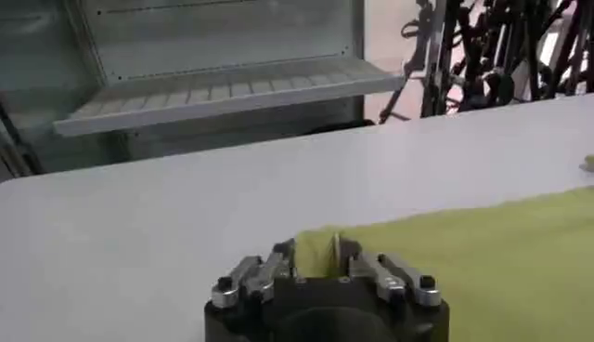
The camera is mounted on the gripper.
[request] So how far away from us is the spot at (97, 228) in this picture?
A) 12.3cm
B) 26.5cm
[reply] B
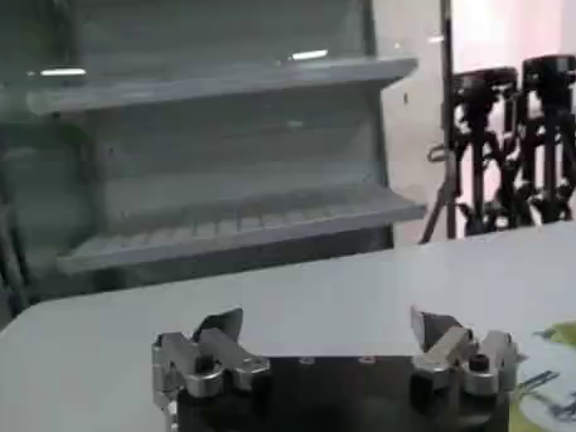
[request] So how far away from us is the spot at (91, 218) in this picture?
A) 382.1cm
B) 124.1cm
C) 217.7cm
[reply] B
